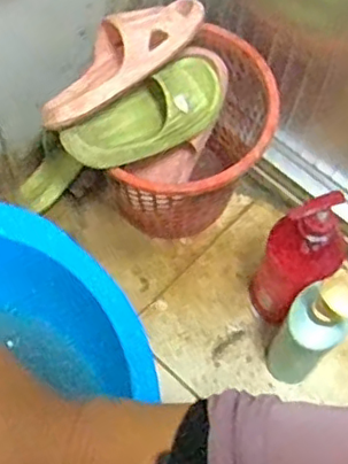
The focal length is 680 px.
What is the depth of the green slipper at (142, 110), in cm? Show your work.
Edges: (76, 160), (217, 72)
True span across the line of sight ~ 20.3 cm
Apparent span = sqrt((217 - 76)**2 + (160 - 72)**2) = 166 px
Distance = focal length * true span / apparent span = 680 * 20.3 / 166 = 83.2 cm
